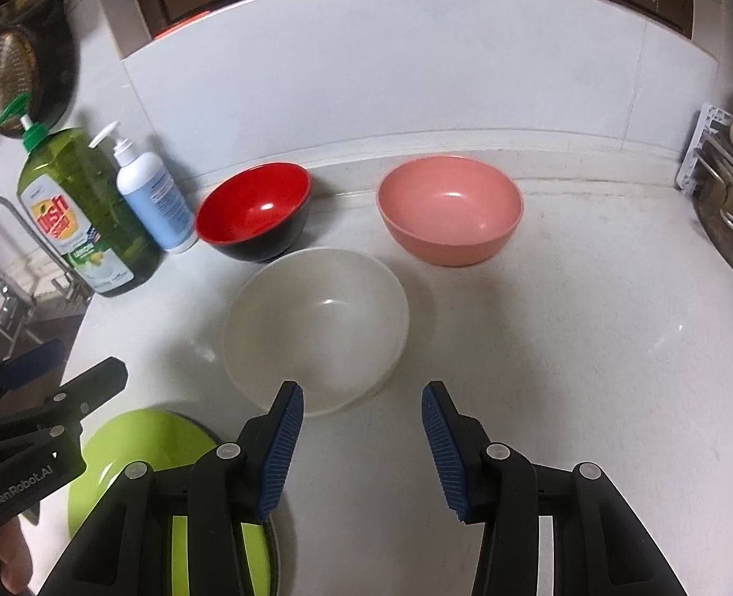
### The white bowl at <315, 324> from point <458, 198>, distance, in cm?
18.5 centimeters

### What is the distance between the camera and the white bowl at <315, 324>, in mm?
264 millimeters

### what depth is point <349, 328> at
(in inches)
10.2 inches

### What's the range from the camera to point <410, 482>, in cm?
18.7 centimeters

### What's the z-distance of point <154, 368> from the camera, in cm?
26.5 centimeters

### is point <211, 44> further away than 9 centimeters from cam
Yep

